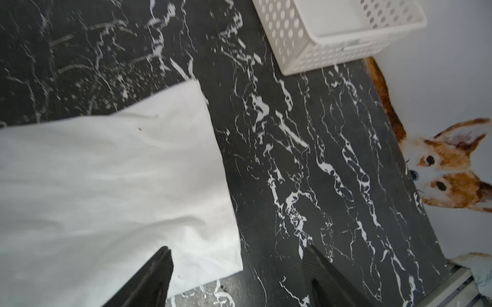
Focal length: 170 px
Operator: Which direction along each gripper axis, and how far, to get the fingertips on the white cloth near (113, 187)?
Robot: 5.7 in left, 1.2 in down, 3.9 in forward
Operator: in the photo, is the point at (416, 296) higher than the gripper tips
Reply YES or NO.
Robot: NO
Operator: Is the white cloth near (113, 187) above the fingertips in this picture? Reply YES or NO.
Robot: YES
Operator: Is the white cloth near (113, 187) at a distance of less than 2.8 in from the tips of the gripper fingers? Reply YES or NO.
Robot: NO
